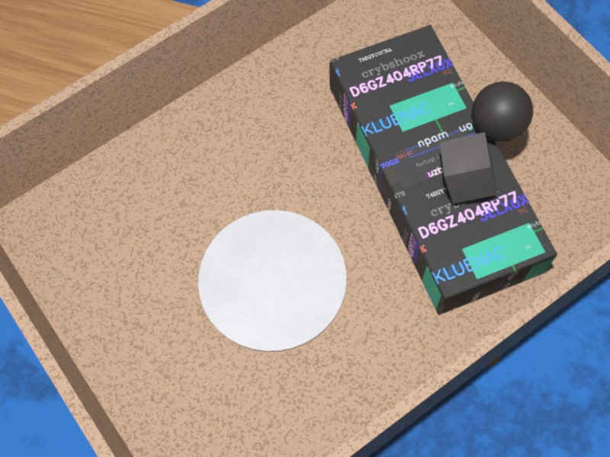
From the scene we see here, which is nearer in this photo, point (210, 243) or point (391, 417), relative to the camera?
point (391, 417)

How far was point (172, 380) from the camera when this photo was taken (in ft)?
1.799

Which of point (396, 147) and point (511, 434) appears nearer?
point (511, 434)

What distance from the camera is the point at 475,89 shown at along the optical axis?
2.049 feet

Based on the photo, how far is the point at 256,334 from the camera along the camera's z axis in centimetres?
55.4

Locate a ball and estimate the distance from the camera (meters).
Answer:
[502, 111], 0.534 meters

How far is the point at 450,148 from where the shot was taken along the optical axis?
530mm

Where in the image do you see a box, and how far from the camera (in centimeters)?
(405, 167), 56.0 centimeters

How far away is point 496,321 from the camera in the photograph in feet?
1.825

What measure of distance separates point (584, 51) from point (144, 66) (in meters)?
0.295

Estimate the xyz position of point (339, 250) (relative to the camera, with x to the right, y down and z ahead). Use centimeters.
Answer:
(2.4, 1.5, 57.5)

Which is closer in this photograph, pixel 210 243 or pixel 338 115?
pixel 210 243

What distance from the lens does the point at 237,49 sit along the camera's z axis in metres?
0.628

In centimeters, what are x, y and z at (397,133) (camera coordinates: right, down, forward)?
(6.3, -6.5, 56.9)

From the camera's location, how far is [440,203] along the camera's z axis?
0.549 metres

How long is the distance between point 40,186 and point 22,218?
0.026 m

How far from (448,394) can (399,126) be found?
7.18 inches

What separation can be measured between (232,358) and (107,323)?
9.0cm

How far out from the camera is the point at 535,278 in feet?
1.860
